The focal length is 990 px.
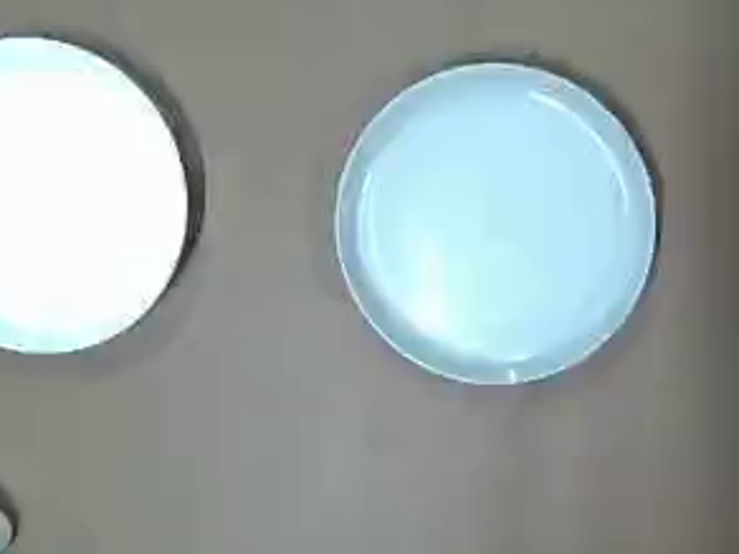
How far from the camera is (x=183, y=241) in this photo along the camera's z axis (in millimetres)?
602

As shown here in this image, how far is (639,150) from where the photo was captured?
559 millimetres

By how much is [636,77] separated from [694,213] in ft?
0.284

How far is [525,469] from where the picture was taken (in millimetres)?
594

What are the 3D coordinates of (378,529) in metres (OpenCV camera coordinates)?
(0.006, 0.158, 0.616)

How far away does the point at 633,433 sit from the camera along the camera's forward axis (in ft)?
1.897

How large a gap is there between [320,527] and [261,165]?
22.6 centimetres

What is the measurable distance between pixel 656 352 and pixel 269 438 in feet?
0.800

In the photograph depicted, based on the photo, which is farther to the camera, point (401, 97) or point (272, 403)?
point (272, 403)

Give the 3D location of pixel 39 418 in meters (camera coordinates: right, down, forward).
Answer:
(-0.203, 0.089, 0.650)

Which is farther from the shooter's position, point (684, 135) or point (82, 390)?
point (82, 390)

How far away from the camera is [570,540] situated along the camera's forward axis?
593 millimetres

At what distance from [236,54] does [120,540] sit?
12.30 inches

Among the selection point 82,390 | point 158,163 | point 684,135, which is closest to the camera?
point 684,135

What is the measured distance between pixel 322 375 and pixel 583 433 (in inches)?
6.42

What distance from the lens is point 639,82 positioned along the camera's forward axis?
55.6 cm

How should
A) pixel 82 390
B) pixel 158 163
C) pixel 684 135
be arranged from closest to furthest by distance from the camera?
pixel 684 135 → pixel 158 163 → pixel 82 390

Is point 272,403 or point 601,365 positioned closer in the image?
point 601,365

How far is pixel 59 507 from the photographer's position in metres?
0.654

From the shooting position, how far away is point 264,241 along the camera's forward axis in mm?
609

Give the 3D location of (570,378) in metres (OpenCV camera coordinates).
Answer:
(0.121, 0.061, 0.582)

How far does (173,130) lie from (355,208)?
0.391ft

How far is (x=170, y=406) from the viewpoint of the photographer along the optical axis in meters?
0.632
